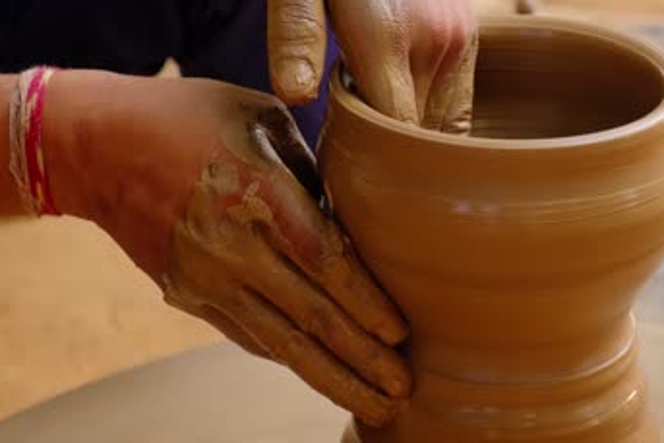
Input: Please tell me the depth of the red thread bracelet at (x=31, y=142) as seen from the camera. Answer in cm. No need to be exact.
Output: Looks like 91 cm.
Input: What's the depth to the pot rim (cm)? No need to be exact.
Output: The pot rim sits about 78 cm away.
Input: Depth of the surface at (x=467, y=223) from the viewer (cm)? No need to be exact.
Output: Looks like 79 cm.
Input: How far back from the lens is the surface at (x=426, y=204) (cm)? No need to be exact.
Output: About 79 cm.
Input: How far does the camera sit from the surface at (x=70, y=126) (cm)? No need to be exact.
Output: Close to 89 cm.
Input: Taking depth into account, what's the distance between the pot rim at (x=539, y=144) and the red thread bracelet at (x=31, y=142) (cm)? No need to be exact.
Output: Around 25 cm, point to point.
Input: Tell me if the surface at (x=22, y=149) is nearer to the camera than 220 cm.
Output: Yes
